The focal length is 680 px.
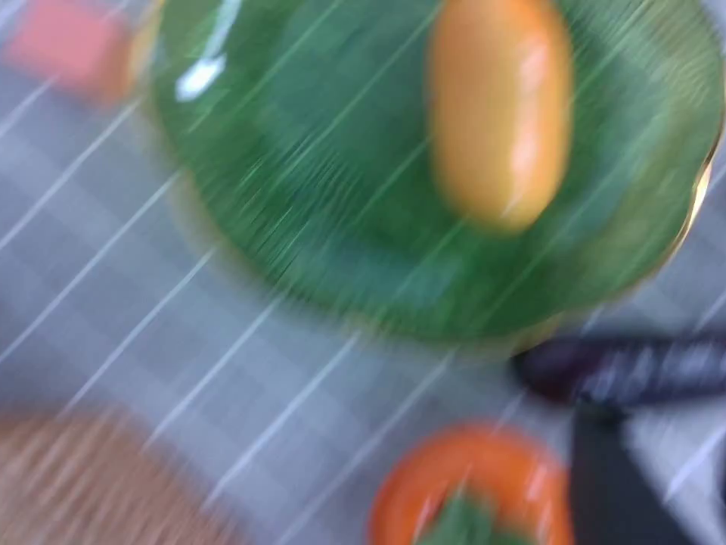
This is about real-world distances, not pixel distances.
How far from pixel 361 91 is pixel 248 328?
4.88 inches

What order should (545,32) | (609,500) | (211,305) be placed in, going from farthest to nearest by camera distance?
1. (211,305)
2. (545,32)
3. (609,500)

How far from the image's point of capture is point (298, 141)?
32.1cm

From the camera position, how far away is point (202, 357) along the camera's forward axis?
0.33 metres

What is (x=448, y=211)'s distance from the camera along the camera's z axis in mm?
313

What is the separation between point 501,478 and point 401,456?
0.07 m

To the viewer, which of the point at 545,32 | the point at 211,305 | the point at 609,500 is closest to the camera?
the point at 609,500

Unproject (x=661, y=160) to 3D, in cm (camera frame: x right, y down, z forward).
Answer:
(12.8, -4.8, 28.9)

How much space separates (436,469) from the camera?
0.853 feet

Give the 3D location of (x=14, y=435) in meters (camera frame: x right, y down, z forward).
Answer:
(-0.127, 0.060, 0.260)

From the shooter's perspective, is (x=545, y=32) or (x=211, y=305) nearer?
(x=545, y=32)

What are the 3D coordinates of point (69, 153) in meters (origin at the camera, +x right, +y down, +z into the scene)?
(-0.140, -0.057, 0.340)

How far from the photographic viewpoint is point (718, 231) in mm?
316

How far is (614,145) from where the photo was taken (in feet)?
1.01

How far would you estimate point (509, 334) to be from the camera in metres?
0.28

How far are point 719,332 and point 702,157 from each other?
0.258 feet

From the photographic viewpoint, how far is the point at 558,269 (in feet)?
0.96

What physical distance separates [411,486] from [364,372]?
0.07m

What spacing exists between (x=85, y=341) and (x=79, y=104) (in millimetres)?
113

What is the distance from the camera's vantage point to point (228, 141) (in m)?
0.32

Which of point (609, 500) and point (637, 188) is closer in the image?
point (609, 500)

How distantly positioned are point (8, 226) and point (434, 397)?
0.716 feet
